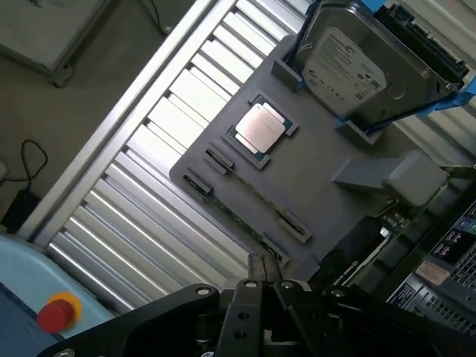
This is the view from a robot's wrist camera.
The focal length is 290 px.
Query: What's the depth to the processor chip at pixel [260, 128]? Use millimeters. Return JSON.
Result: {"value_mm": 308}
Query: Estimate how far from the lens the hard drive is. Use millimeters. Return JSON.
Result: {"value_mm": 203}
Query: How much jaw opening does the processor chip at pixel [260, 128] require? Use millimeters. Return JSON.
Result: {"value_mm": 49}
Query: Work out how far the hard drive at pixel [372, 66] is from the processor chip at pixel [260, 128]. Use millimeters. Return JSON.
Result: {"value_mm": 129}
